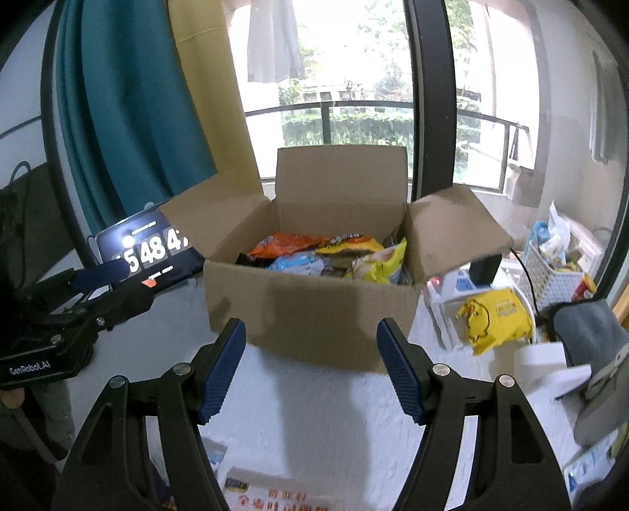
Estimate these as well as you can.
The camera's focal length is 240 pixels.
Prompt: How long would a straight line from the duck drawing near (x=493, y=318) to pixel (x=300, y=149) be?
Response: 17.6 in.

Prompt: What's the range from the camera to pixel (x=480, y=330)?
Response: 9.5 in.

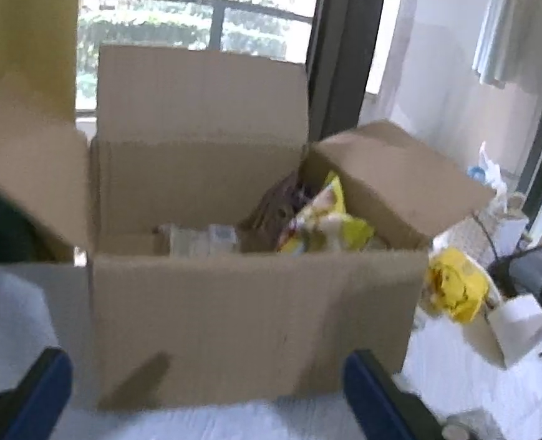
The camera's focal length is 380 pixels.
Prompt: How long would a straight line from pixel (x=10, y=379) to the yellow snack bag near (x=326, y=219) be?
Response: 11.8 in.

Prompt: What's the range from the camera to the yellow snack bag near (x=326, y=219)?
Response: 13.4 in.

